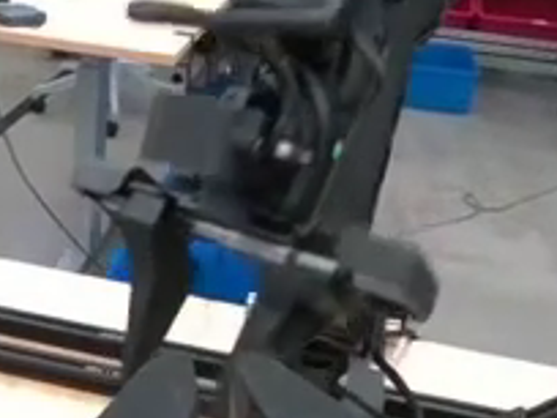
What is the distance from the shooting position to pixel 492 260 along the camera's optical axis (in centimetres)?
305.2

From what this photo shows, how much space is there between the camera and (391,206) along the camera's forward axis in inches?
131.27

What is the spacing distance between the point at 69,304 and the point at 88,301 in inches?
0.80

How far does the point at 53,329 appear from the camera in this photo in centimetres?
81.0

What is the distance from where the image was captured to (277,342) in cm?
42.6

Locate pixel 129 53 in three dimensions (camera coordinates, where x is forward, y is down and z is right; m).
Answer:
(1.981, -0.351, -0.340)

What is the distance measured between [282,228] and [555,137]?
3.988 metres

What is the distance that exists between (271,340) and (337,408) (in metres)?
0.335

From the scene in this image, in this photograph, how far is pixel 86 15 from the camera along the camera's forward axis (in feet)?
7.147

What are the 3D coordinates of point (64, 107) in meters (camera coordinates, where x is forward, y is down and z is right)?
(3.727, -0.435, -0.925)

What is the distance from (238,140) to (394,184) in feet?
10.312

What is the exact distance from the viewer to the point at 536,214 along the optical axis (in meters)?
3.413

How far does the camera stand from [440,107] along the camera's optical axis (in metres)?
4.385

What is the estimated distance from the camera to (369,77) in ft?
1.404

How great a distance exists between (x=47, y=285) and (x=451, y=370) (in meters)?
0.406

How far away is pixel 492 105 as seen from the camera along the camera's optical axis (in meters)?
4.512

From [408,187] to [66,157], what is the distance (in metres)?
1.314

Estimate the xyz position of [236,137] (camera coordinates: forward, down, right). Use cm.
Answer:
(40.2, -3.2, -2.0)
